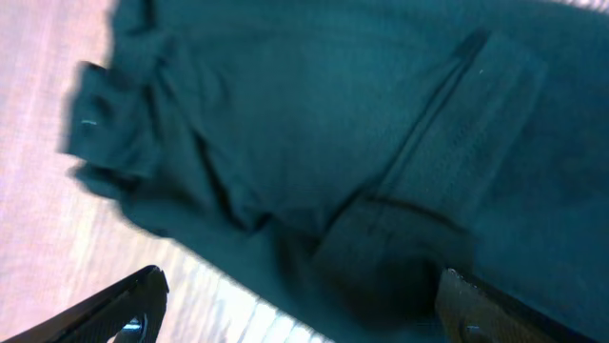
If we only count the gripper's forward direction, how far is the dark fabric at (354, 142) from the fingertips? [centimeters]

7.4 centimeters

What's the end-effector-frame vertical offset between the gripper's line and the dark fabric? [centimeters]

Up: 2.0 centimeters

Compared with the jaws, is the dark fabric on the left or the right?

Right

